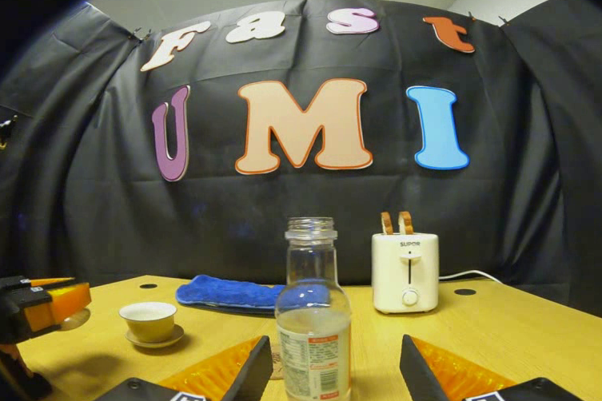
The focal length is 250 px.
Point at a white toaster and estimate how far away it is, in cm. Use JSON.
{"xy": [404, 272], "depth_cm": 47.2}
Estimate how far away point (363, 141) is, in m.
0.679
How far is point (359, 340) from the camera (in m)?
0.377
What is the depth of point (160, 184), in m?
0.687
